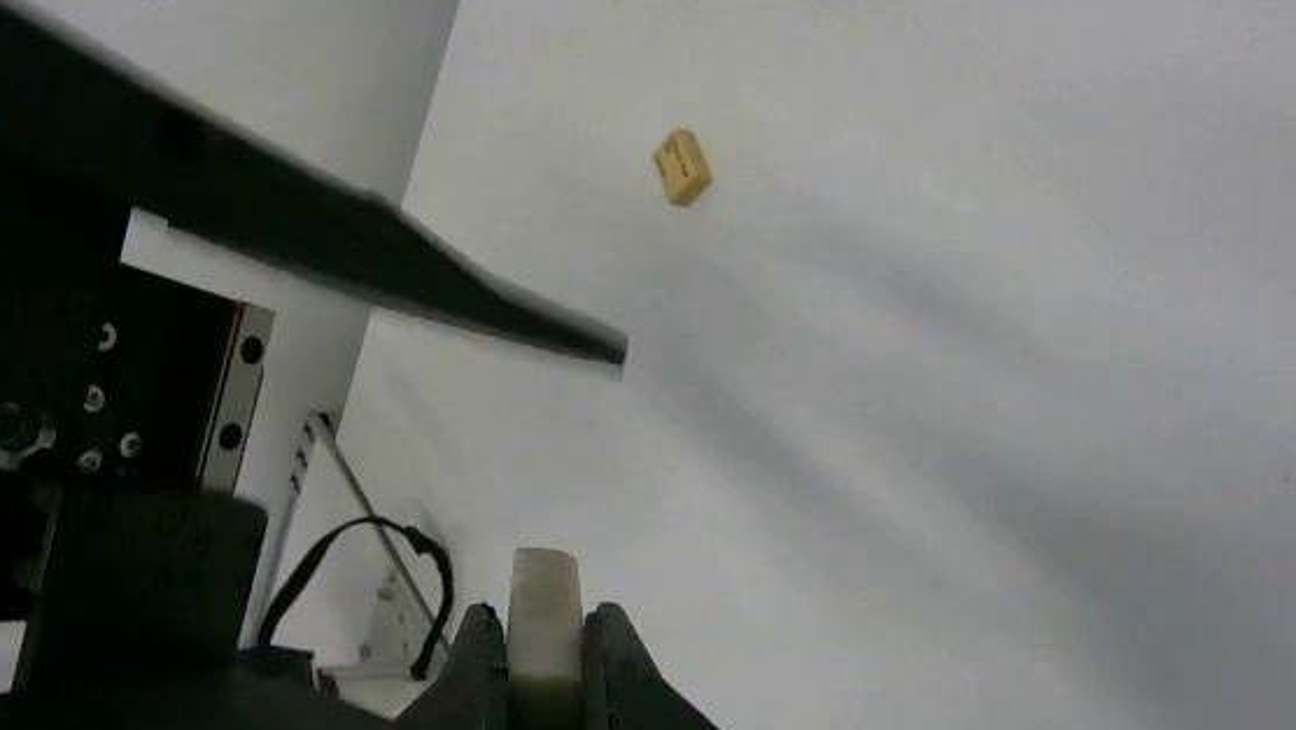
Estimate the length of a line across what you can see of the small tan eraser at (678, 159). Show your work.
Actual size ≈ 3.7 cm
Endpoints: (670, 133), (693, 201)
Size in the image = √((693 - 670)² + (201 - 133)²) = 72 px
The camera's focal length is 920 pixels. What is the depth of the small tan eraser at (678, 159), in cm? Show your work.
Distance from the camera = focal length × actual size / size in the image = 920 × 3.7 / 72 = 47.3 cm
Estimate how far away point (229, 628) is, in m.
0.209
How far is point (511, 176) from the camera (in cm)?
60.9
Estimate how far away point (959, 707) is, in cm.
34.5
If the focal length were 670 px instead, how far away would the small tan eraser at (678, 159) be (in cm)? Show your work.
Distance from the camera = focal length × actual size / size in the image = 670 × 3.7 / 72 = 34.4 cm
